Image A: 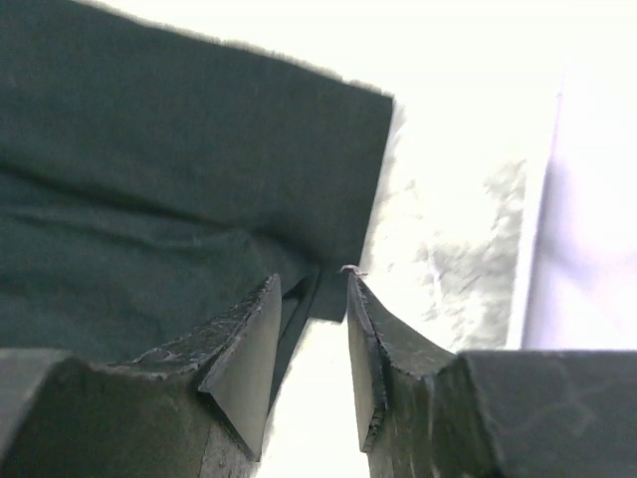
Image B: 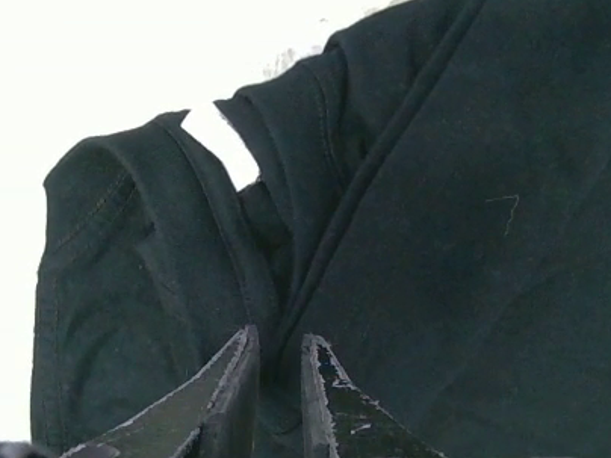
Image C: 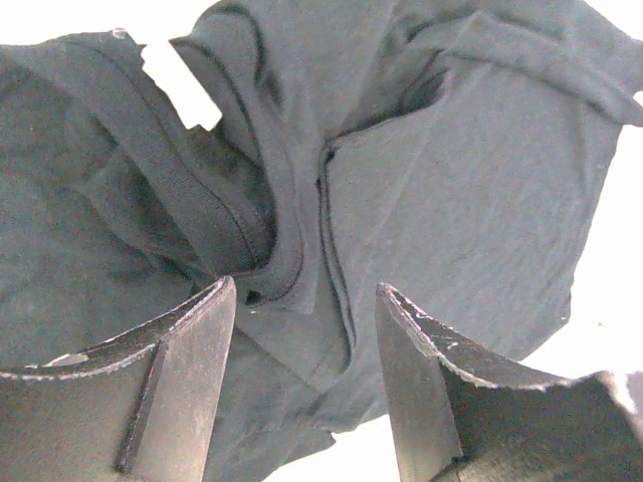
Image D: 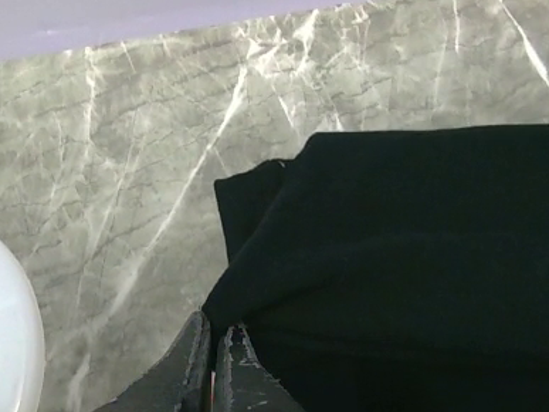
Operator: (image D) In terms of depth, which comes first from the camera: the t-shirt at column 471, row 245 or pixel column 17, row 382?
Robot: Pretty sure it's pixel column 17, row 382.
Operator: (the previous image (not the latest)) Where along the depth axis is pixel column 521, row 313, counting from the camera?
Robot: Maybe 46.3 centimetres.
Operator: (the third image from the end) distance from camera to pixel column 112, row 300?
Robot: Roughly 20.0 centimetres from the viewpoint.
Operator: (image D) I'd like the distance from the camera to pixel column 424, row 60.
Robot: Roughly 26.4 centimetres from the viewpoint.
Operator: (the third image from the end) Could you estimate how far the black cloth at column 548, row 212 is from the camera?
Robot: That's 19.3 centimetres.
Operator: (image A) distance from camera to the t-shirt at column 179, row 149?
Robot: 19.8 centimetres or so.
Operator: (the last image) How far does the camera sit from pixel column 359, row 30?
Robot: About 26.9 centimetres.
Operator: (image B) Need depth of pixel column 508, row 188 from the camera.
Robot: The depth is 19.3 centimetres.
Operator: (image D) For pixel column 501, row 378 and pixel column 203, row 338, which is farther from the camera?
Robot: The farther one is pixel column 501, row 378.
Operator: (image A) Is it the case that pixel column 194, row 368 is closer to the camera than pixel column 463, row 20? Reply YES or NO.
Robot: YES
